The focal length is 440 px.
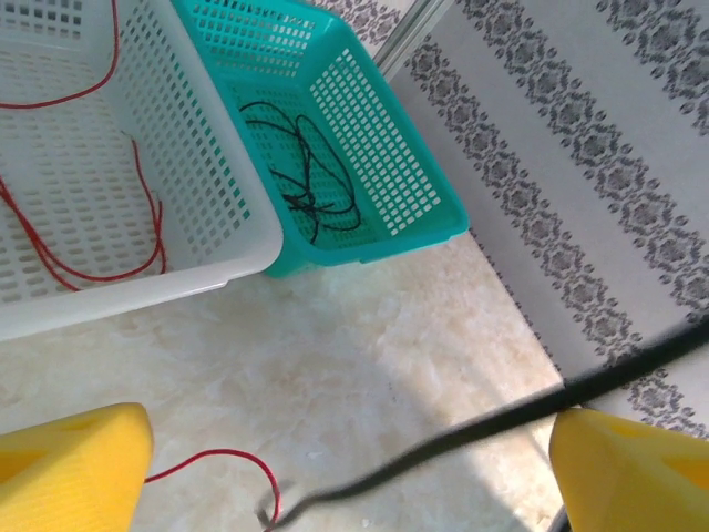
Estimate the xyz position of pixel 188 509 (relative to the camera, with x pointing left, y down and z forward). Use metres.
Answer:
(0.111, 0.168, 0.303)

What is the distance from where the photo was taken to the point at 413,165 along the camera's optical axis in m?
0.538

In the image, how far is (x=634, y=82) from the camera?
1.886ft

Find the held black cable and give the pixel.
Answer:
(465, 435)

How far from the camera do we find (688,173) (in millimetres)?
556

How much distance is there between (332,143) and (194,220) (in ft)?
0.920

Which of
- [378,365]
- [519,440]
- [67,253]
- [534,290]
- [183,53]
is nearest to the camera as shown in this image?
[67,253]

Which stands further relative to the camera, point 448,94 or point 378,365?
point 448,94

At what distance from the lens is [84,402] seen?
0.979 feet

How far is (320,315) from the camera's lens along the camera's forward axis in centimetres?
45.4

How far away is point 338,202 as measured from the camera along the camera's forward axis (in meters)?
0.553

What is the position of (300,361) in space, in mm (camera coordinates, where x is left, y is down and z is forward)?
(44, 87, 413)

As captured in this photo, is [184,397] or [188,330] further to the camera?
[188,330]

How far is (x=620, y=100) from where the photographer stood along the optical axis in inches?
23.17

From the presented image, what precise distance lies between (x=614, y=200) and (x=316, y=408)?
20.46 inches

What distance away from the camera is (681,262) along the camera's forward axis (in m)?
0.580

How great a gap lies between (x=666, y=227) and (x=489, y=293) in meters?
0.248

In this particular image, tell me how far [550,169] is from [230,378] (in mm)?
569
